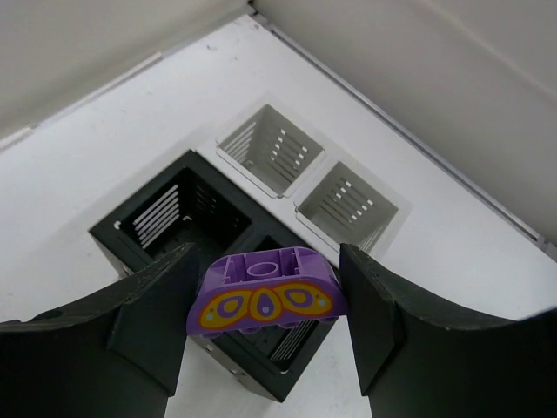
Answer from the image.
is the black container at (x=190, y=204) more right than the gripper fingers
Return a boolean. False
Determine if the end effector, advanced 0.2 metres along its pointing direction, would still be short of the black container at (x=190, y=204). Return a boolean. False
